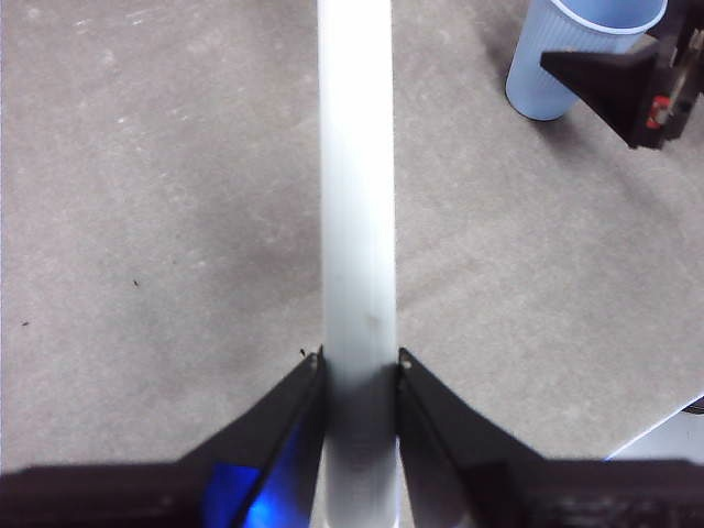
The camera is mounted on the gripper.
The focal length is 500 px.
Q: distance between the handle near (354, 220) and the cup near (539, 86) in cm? 32.6cm
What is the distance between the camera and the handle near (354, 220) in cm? 11.5cm
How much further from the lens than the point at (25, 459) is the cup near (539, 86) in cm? 8.1cm
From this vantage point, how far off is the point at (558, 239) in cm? 37.9cm
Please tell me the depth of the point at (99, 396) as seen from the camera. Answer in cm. 31.7cm
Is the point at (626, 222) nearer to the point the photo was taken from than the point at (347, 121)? no
